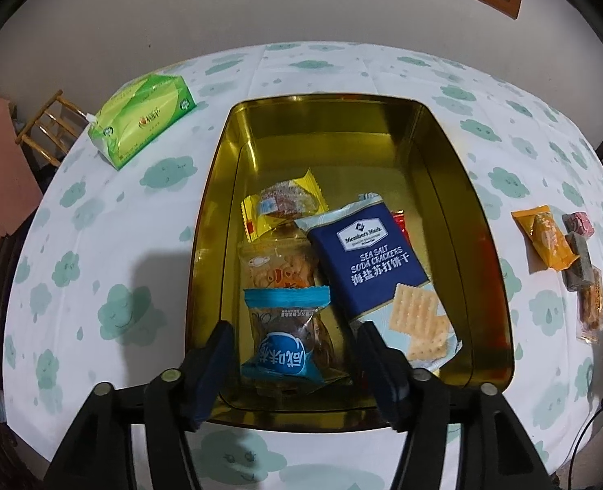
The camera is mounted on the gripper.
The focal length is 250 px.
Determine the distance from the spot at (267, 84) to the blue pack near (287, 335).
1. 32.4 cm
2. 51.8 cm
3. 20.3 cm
1
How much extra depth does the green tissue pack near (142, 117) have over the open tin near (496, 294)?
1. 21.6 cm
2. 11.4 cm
2
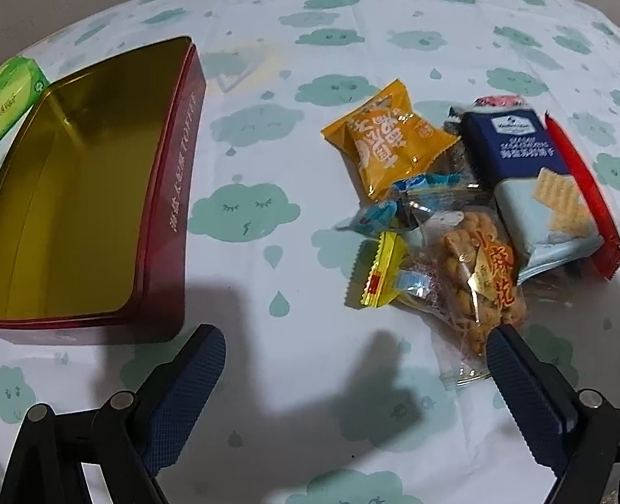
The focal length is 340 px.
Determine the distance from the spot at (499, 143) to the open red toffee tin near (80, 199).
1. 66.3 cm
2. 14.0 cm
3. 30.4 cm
3
